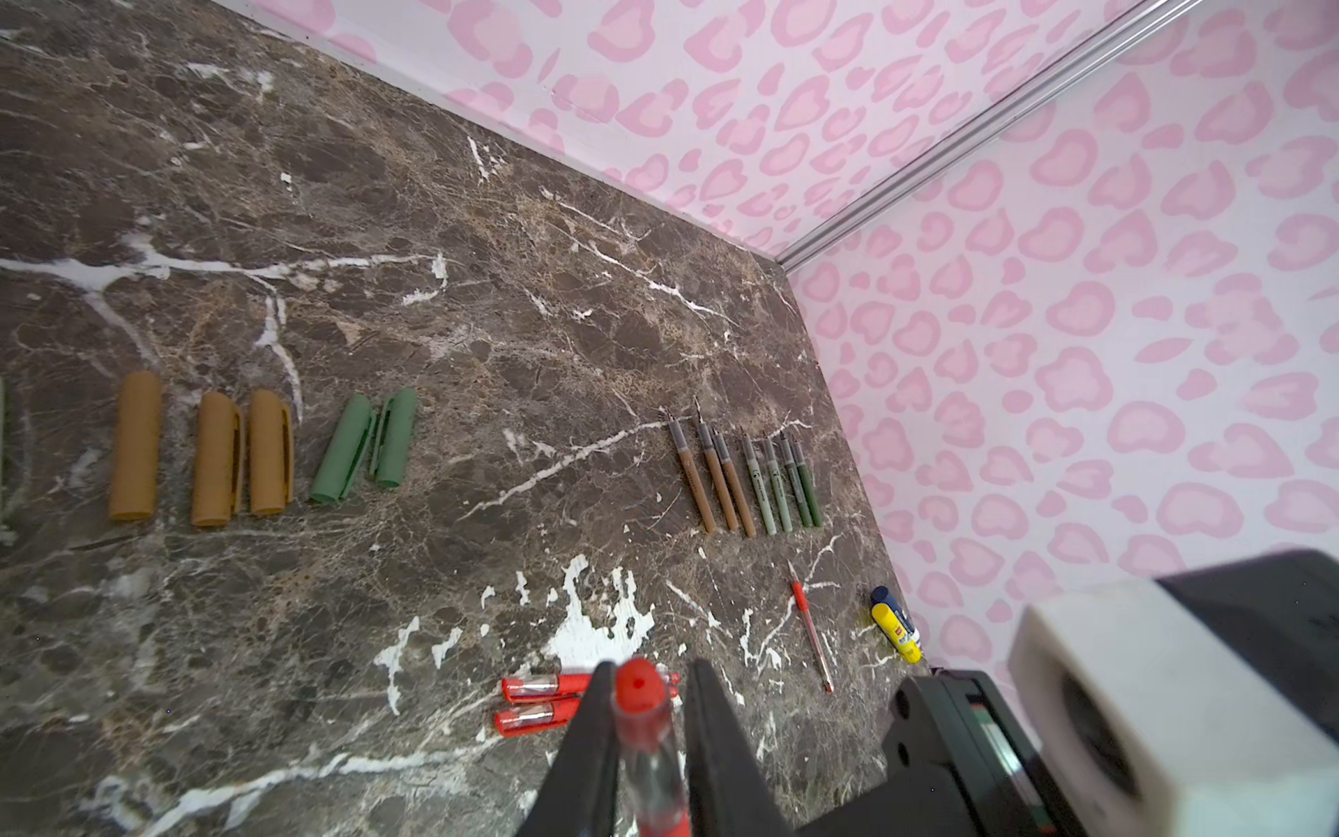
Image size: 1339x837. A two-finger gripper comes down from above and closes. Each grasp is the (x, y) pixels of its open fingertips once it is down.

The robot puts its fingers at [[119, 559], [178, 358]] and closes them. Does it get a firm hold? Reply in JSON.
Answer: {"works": true}

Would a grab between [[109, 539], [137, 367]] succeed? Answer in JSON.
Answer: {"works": true}

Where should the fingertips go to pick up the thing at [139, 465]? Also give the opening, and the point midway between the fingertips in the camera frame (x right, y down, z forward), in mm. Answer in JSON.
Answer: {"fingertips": [[128, 551], [154, 359]], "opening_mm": 83, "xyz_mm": [-225, 13, 205]}

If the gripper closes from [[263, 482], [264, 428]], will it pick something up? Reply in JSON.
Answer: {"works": false, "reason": "too_narrow"}

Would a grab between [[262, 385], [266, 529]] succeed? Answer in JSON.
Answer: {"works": true}

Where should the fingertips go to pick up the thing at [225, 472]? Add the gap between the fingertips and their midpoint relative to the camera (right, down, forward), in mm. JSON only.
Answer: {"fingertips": [[206, 556], [273, 379]], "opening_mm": 87, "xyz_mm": [-201, 20, 229]}

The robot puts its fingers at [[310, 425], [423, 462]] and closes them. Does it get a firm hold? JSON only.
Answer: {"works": true}

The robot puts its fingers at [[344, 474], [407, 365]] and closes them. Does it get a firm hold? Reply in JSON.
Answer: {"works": false, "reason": "finger_hits_object"}

